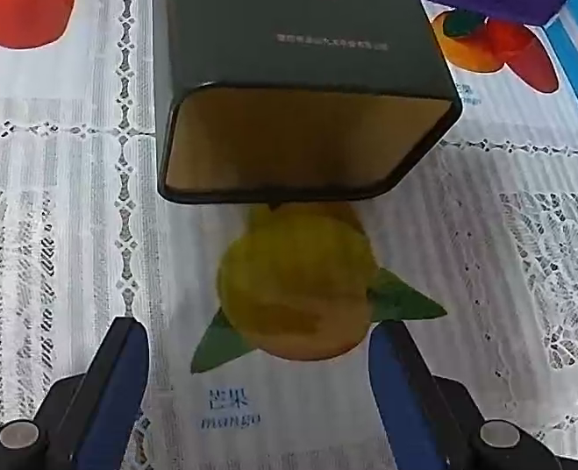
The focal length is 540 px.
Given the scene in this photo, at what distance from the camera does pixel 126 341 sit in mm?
109

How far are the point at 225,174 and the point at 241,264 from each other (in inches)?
1.13

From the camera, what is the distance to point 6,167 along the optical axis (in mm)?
153

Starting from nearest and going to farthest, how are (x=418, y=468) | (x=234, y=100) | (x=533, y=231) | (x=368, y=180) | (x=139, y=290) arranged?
(x=418, y=468)
(x=234, y=100)
(x=139, y=290)
(x=368, y=180)
(x=533, y=231)

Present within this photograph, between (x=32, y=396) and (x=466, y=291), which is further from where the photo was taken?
(x=466, y=291)

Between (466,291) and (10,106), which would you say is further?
(466,291)

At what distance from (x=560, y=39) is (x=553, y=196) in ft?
0.345

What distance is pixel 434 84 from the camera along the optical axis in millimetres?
135

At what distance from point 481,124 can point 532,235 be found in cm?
5.4

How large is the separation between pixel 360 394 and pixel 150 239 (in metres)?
0.079

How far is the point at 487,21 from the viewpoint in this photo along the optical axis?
25.8 centimetres

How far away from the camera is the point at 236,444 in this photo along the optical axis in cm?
14.3

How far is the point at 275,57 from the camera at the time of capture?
122 millimetres

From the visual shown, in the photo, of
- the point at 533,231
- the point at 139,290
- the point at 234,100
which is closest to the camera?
the point at 234,100

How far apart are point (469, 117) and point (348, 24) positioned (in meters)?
0.111

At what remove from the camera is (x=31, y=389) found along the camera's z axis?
0.430ft

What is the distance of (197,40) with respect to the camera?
0.393 ft

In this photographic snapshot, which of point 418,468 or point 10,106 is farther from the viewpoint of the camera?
point 10,106

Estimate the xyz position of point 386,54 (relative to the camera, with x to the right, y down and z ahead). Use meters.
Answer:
(0.026, -0.046, 0.133)

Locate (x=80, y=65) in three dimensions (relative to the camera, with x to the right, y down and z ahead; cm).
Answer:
(-7.4, -6.0, 17.5)

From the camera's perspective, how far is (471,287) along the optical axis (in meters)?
0.188

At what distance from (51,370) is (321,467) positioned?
0.266 feet

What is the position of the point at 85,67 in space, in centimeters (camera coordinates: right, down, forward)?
(-7.2, -5.9, 17.6)
